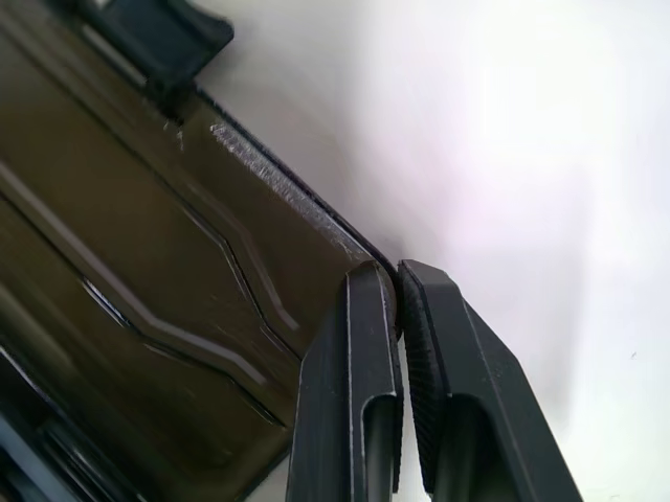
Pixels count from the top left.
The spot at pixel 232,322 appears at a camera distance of 9.7 centimeters.
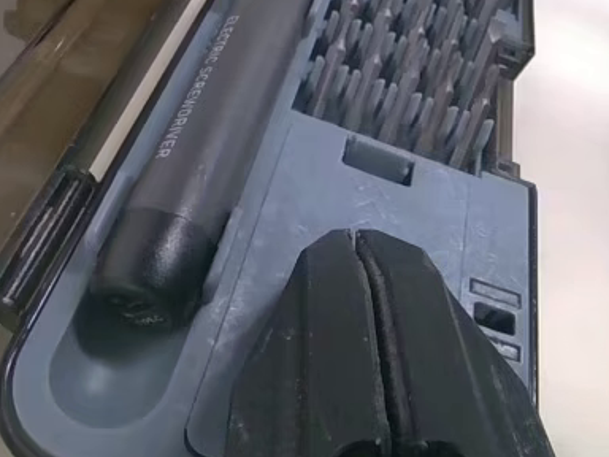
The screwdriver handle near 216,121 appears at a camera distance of 10.9 centimeters.
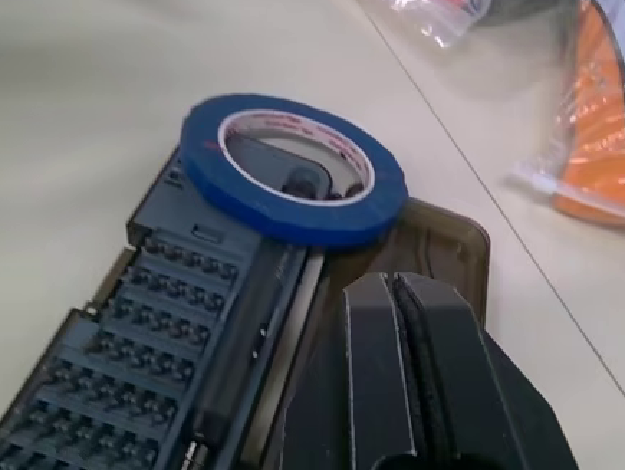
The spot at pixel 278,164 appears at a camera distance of 28.2 centimeters.
